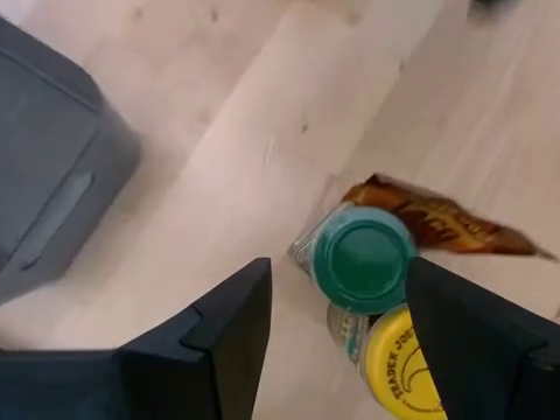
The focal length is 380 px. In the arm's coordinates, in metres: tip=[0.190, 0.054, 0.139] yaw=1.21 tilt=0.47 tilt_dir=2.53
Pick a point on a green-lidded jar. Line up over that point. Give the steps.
Green-lidded jar: pixel (359, 263)
Going straight down, the gripper lands at: (313, 272)
Offset right in the picture ~ 0.019 m
Offset up in the picture ~ 0.004 m
Picture right, in the arm's axes = (cos(yaw), sin(yaw)) = (cos(1.21), sin(1.21)) = (0.353, 0.936)
Picture up, in the arm's axes = (-sin(yaw), cos(yaw)) = (-0.936, 0.353)
Move = offset right * picture right + offset up * picture up = 0.019 * (0.353, 0.936) + 0.004 * (-0.936, 0.353) = (0.003, 0.019) m
New position = tip + move = (0.190, 0.054) + (0.003, 0.019) = (0.193, 0.073) m
Distance to move = sqrt(0.003**2 + 0.019**2) = 0.019 m
Already lined up (within 0.02 m)? 0.019 < 0.02, so yes
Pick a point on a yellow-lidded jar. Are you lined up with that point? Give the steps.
Yellow-lidded jar: pixel (404, 364)
Going straight down, the gripper lands at: (313, 272)
Offset right in the picture ~ 0.037 m
Offset up in the picture ~ -0.037 m
Picture right, in the arm's axes = (cos(yaw), sin(yaw)) = (cos(1.21), sin(1.21)) = (0.353, 0.936)
Picture up, in the arm's axes = (-sin(yaw), cos(yaw)) = (-0.936, 0.353)
Move = offset right * picture right + offset up * picture up = 0.037 * (0.353, 0.936) + (-0.037) * (-0.936, 0.353) = (0.048, 0.022) m
New position = tip + move = (0.190, 0.054) + (0.048, 0.022) = (0.238, 0.076) m
Distance to move = sqrt(0.048**2 + 0.022**2) = 0.053 m
Lined up (within 0.02 m)? 0.053 >= 0.02, so no
